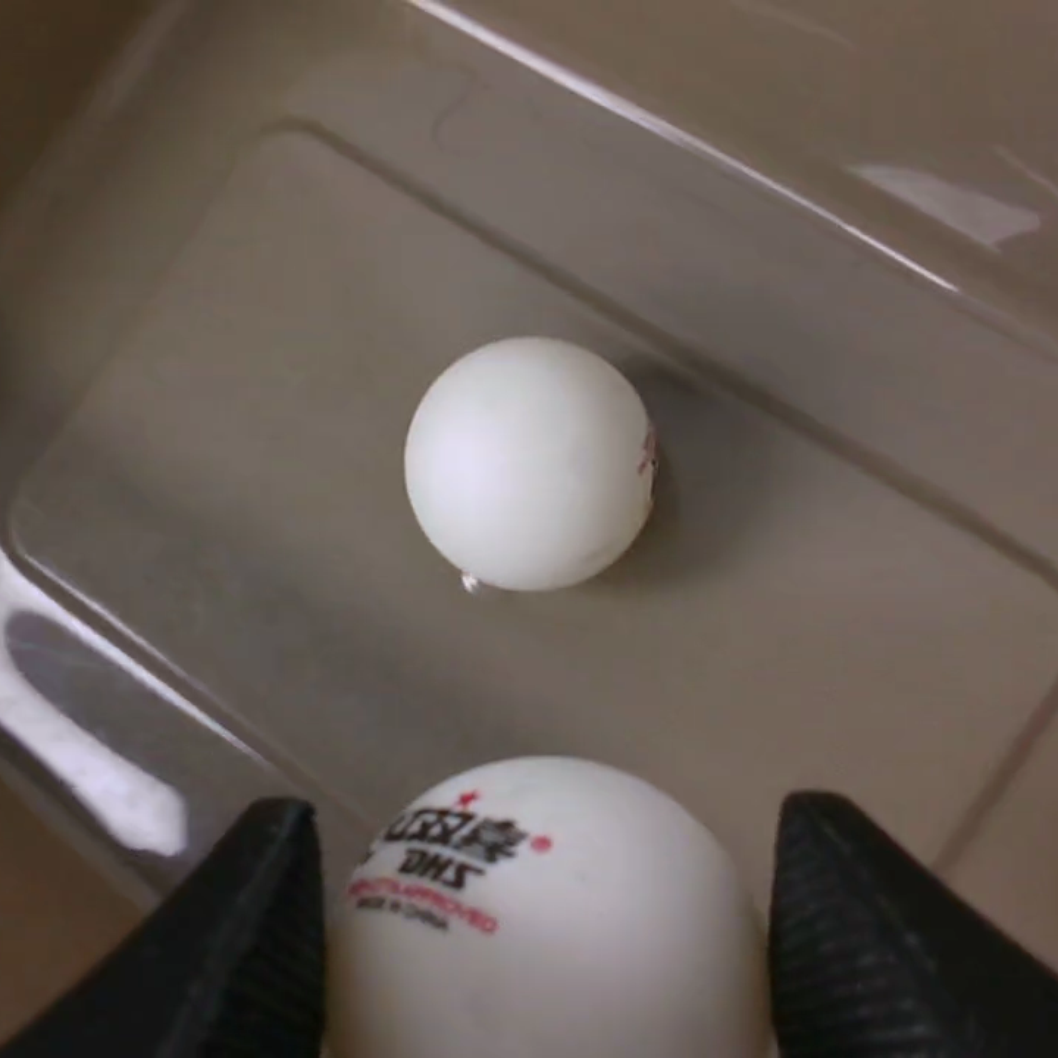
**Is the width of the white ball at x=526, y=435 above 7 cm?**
no

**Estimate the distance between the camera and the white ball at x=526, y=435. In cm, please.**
20.4 cm

